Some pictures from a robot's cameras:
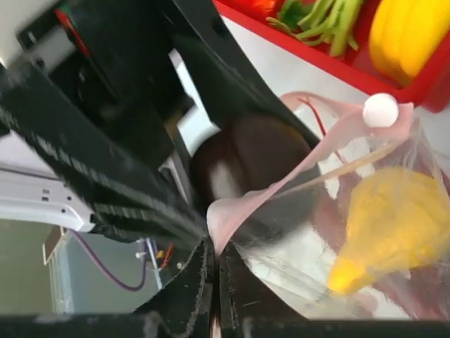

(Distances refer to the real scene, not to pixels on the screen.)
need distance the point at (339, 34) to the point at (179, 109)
0.279 metres.
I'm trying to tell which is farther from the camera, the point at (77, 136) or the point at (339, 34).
The point at (339, 34).
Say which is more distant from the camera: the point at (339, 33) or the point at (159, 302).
The point at (339, 33).
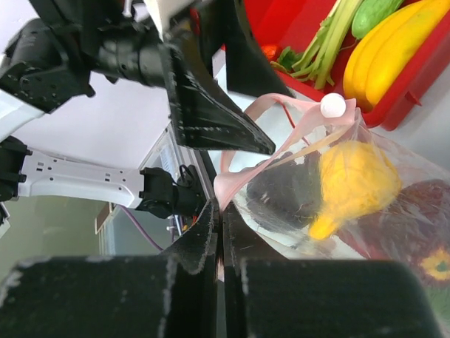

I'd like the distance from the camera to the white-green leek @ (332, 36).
0.438 metres.
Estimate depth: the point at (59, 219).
2.166 metres.
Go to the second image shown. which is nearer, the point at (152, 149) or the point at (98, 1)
The point at (98, 1).
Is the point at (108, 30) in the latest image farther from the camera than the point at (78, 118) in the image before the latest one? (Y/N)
Y.
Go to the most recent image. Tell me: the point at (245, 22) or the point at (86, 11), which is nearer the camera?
The point at (86, 11).
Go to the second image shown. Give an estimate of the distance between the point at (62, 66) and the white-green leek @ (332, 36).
0.374 metres.
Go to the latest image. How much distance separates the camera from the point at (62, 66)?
0.259 metres.
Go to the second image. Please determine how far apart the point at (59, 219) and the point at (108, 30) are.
2.289 metres.
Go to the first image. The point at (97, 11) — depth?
0.177 metres.
